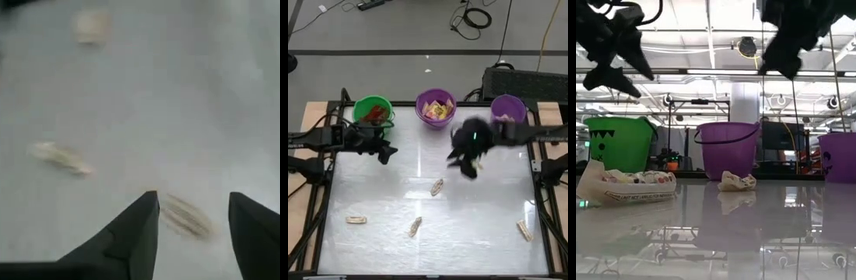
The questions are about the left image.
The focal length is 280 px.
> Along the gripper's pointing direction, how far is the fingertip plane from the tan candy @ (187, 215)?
About 164mm.
